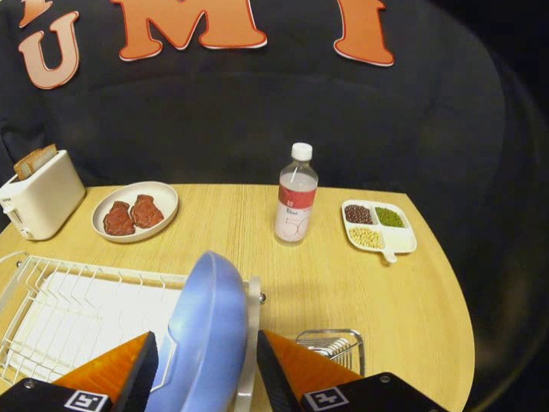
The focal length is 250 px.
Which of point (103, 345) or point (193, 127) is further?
point (193, 127)

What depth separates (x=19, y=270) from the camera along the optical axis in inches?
8.30

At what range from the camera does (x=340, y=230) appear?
45.5cm

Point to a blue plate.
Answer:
[201, 346]

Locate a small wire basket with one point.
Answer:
(332, 342)

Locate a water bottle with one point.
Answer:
(296, 194)

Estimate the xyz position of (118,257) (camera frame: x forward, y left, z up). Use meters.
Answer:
(0.352, 0.259, -0.097)

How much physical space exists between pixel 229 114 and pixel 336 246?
0.392 m

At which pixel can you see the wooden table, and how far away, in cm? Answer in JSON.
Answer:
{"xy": [396, 316], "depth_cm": 30.8}

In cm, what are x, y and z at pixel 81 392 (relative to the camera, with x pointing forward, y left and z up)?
(4.1, 6.0, -7.3)

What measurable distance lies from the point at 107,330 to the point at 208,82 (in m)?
0.569

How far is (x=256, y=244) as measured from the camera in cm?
40.9

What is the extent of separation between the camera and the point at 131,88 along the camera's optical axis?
18.33 inches

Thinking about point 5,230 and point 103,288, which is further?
point 5,230

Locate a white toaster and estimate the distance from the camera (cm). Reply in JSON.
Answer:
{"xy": [41, 194], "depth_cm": 33.2}

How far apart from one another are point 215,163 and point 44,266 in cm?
47.6

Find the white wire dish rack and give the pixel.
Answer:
(68, 316)

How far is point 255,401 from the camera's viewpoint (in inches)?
7.79

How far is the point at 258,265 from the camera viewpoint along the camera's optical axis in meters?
0.370

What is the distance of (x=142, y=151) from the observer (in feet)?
1.908

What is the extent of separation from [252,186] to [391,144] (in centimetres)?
37.8

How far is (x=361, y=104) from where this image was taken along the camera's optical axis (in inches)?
20.20

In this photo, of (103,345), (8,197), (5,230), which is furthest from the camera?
(5,230)
